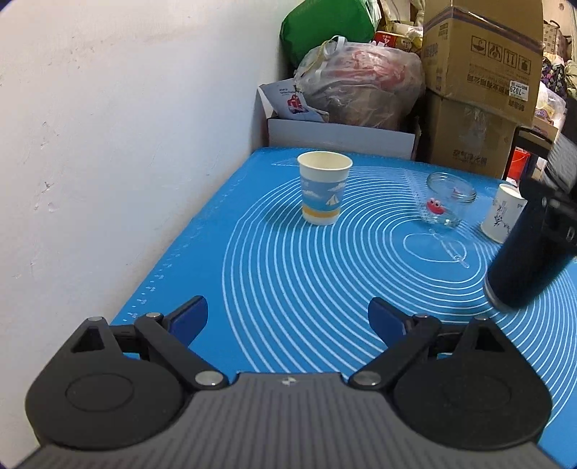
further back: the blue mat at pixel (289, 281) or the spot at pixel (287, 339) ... The blue mat at pixel (289, 281)
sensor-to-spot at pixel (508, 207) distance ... 30.4 cm
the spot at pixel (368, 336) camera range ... 22.3 cm
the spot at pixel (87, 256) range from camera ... 20.6 cm
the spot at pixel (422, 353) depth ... 7.1 cm
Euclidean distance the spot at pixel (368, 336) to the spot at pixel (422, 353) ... 16.4 cm
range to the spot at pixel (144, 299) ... 25.2 cm
